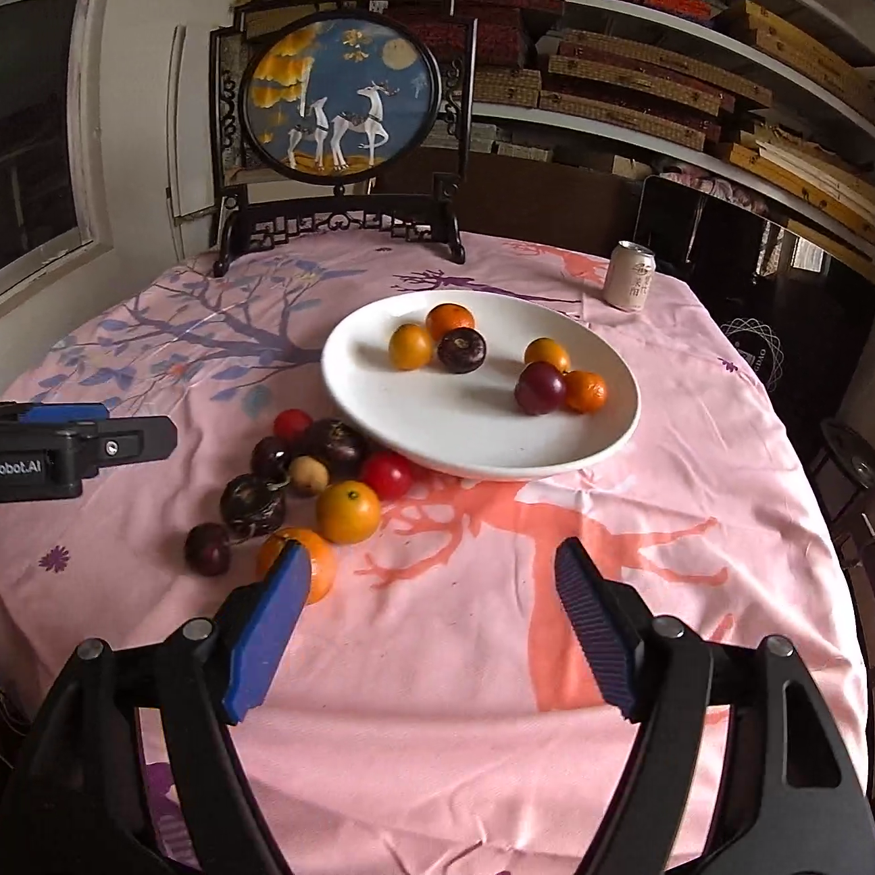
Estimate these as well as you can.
With respect to the picture, does the dark purple plum head down or up to reach the orange mandarin?
A. down
B. up
A
As the image shows it, is the dark purple plum left or right of the orange mandarin?
A. left
B. right
B
The pink tree-printed cloth at column 677, row 605 stays where it is. Does the dark purple plum need to move up or down in the image to get there?
A. down
B. up
A
